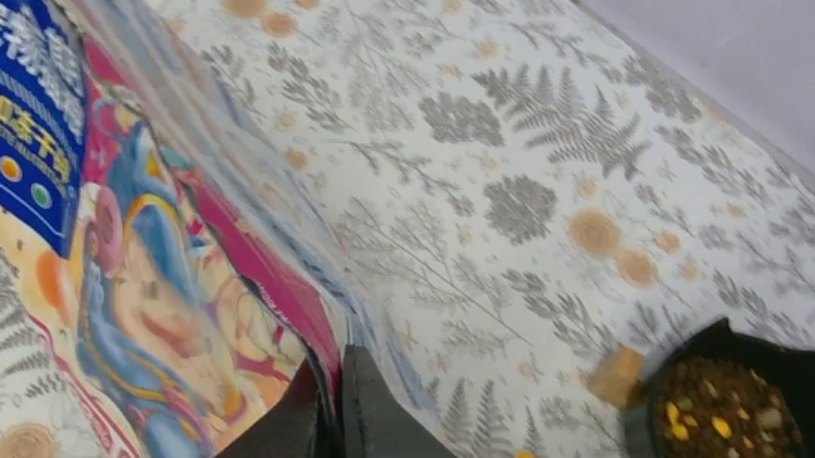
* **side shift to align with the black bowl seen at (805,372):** 28.7 centimeters right
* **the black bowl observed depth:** 39.7 centimeters
